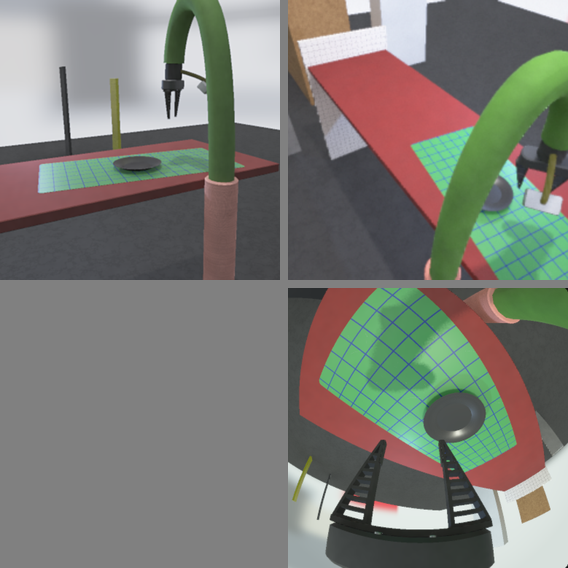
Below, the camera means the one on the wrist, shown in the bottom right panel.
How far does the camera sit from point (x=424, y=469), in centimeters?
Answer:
Around 50.7 cm.
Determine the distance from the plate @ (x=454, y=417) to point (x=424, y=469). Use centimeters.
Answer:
Around 28.9 cm.
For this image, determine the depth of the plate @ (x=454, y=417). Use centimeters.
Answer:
Around 31.9 cm.
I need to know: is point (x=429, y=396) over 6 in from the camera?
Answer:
Yep.
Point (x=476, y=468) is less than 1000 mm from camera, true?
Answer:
Yep.
